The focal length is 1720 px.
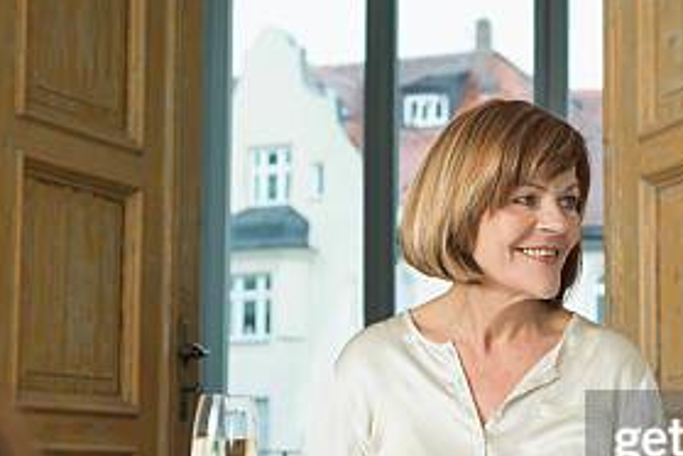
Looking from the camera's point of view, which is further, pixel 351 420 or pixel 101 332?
pixel 101 332

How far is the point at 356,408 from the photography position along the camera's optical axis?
92.0 inches

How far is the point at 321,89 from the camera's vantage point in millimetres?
6520

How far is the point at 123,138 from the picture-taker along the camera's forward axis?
3.75 m

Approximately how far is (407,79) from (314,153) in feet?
1.48

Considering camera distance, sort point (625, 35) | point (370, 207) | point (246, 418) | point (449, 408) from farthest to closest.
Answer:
point (370, 207), point (625, 35), point (449, 408), point (246, 418)

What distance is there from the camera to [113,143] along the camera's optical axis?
3724 millimetres

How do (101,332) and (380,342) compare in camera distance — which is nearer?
(380,342)

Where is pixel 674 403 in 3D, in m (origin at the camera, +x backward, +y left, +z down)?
(-3.29, -0.65, 0.34)

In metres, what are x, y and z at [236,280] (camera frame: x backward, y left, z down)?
(-6.64, 0.40, 0.20)

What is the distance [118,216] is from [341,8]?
9.53 ft

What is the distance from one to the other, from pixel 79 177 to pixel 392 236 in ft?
9.15

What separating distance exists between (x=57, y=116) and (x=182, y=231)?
46 centimetres

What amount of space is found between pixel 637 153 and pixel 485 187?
1.17m

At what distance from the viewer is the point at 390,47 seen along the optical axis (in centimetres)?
644

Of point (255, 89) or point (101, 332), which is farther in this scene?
point (255, 89)

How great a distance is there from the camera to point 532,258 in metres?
2.35

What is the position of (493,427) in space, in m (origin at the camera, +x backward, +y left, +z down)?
(-2.30, -0.20, 0.27)

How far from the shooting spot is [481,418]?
2.31m

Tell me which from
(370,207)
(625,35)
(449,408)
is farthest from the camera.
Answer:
(370,207)

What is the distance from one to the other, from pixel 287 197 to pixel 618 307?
3.21 metres

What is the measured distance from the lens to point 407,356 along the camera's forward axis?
2.36 metres

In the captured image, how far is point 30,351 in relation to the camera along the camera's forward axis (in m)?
3.49
